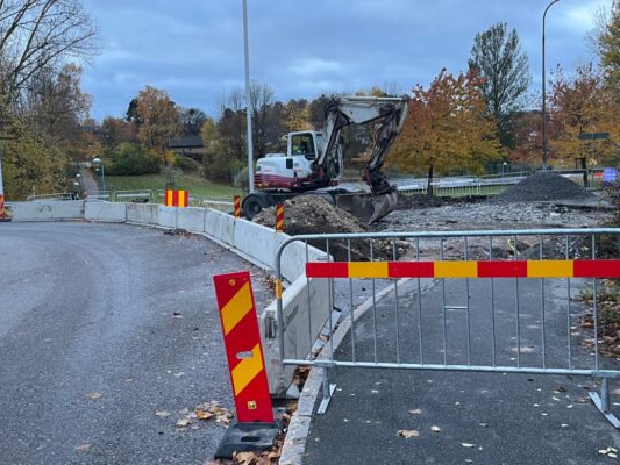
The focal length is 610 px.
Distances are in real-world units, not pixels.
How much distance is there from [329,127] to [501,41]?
154 ft

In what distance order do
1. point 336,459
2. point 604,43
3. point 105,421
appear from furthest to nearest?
1. point 604,43
2. point 105,421
3. point 336,459

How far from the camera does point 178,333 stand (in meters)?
7.32

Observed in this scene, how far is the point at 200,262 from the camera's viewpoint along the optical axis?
12.7 meters

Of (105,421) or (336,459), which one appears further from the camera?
(105,421)

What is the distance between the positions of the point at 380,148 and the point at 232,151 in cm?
5873

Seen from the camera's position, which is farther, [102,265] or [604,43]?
[604,43]

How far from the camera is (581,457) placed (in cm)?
401

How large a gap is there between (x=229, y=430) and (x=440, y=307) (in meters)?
4.54

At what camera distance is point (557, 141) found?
40.6 metres

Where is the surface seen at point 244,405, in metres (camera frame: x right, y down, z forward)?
(-0.47, 1.25, 4.40)

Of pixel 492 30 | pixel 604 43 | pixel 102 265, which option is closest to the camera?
pixel 102 265

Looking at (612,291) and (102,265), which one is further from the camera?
(102,265)

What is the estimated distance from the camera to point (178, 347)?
674cm

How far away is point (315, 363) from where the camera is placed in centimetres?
493

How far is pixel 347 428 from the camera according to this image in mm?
4456

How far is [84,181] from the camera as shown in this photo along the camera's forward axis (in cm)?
7490

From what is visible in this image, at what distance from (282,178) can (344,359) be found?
660 inches

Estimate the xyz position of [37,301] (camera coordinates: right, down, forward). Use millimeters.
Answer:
(-4214, 1073, 9161)

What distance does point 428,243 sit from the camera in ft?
50.8

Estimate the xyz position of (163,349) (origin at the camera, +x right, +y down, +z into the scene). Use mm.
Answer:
(-1623, 1295, 6652)

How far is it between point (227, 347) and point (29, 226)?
830 inches

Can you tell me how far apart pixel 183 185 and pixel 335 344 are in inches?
2583
